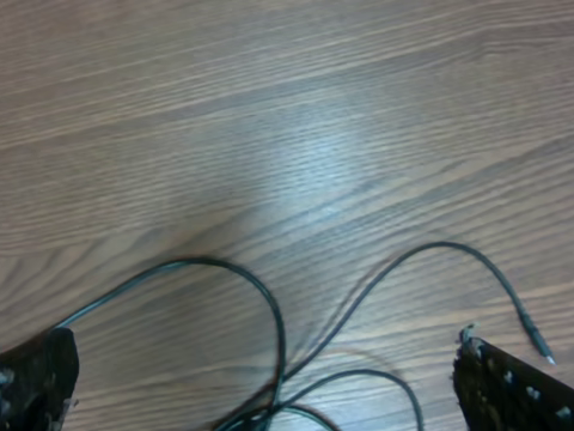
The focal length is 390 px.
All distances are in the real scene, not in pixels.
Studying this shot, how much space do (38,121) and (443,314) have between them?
37.1 cm

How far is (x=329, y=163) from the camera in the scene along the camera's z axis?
323mm

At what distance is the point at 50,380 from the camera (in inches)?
3.24

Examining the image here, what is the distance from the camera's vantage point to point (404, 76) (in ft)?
1.070

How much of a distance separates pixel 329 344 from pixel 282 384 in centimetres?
5.1

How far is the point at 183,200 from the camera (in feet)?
1.037

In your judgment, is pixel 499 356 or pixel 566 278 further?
pixel 566 278

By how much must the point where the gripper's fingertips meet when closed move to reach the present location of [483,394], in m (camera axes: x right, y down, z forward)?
(0.047, 0.005, -0.010)

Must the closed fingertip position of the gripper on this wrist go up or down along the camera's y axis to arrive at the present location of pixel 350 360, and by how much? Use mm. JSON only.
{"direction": "down", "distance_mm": 87}

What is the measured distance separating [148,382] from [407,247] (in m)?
0.241

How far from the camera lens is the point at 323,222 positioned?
1.058 ft

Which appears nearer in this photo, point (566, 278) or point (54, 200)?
point (54, 200)

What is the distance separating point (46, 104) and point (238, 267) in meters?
0.208

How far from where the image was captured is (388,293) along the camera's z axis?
0.325m

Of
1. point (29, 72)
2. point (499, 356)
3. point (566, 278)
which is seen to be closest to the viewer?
point (499, 356)

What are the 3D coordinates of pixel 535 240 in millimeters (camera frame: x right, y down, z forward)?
(208, 21, 332)

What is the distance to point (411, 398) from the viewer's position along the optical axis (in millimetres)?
326

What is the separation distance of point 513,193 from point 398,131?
11.0 cm

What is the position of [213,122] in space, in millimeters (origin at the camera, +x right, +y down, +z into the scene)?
(-61, -76, 318)

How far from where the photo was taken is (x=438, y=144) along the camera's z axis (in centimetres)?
32.8

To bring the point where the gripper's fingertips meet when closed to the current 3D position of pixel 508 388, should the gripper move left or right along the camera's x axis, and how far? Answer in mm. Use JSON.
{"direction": "right", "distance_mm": 48}

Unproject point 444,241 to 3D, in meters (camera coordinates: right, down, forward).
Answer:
(0.130, 0.021, 0.327)

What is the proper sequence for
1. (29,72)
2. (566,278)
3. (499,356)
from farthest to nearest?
(566,278), (29,72), (499,356)

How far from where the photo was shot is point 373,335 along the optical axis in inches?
12.77

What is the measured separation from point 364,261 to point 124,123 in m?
0.227

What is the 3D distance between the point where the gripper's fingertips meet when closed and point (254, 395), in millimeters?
253
